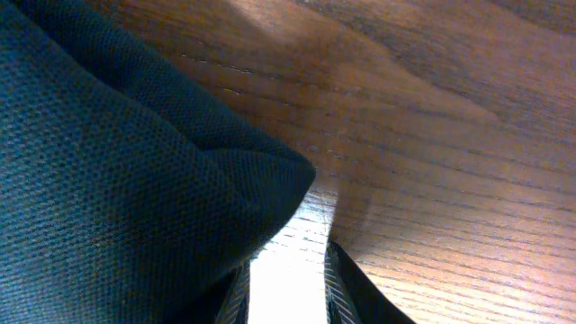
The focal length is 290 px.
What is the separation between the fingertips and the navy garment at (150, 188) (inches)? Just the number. 2
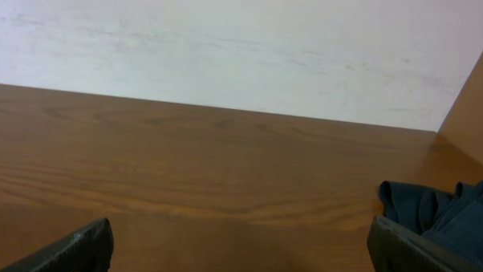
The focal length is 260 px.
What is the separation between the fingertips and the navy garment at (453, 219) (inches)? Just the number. 13
